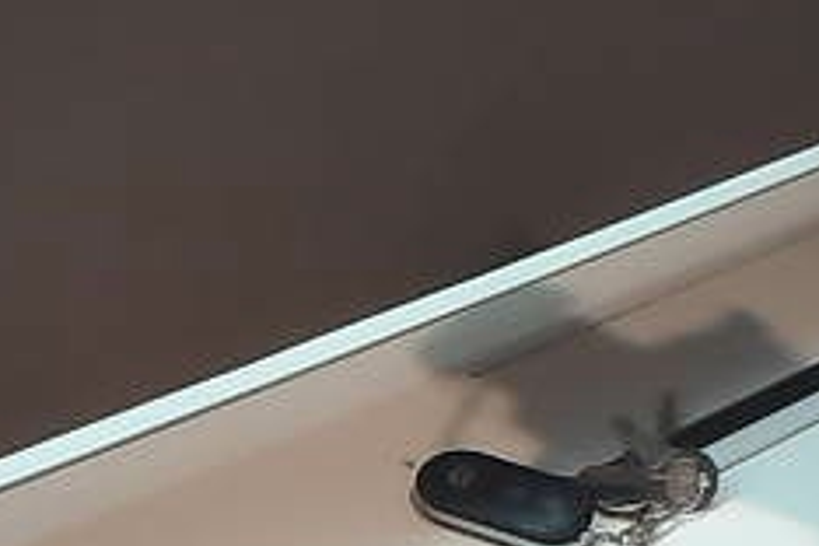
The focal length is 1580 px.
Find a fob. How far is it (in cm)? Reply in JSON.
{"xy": [509, 502], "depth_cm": 57.6}
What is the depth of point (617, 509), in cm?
58.4
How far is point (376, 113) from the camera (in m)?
0.60
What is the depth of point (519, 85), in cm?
64.2
